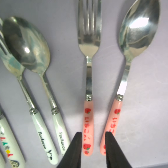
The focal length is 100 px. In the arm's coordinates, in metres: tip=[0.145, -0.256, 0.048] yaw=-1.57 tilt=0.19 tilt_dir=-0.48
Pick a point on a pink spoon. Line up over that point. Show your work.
Pink spoon: at (126, 75)
Where the gripper would land: (91, 118)
Offset right in the image ≈ 0.042 m
Offset up in the image ≈ 0.047 m
Image right, in the arm's axes = (cos(yaw), sin(yaw)) = (cos(-1.57), sin(-1.57)) = (0.001, -1.000)
Image up, in the arm's axes = (-sin(yaw), cos(yaw)) = (1.000, 0.001)
Move = offset right × image right + offset up × image up = 0.042 × (0.001, -1.000) + 0.047 × (1.000, 0.001) = (0.047, -0.042) m
New position = tip + move = (0.145, -0.256) + (0.047, -0.042) = (0.192, -0.298) m
Length of the move = √(0.047² + (-0.042)²) = 0.063 m
Lined up to begin with (within 0.02 m)? 0.063 ≥ 0.02, so no
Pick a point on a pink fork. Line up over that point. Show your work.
Pink fork: at (89, 69)
Where the gripper would land: (91, 118)
Offset right in the image ≈ -0.002 m
Offset up in the image ≈ 0.055 m
Image right, in the arm's axes = (cos(yaw), sin(yaw)) = (cos(-1.57), sin(-1.57)) = (0.001, -1.000)
Image up, in the arm's axes = (-sin(yaw), cos(yaw)) = (1.000, 0.001)
Move = offset right × image right + offset up × image up = -0.002 × (0.001, -1.000) + 0.055 × (1.000, 0.001) = (0.055, 0.002) m
New position = tip + move = (0.145, -0.256) + (0.055, 0.002) = (0.200, -0.254) m
Length of the move = √(0.055² + 0.002²) = 0.055 m
Lined up to begin with (within 0.02 m)? 0.055 ≥ 0.02, so no
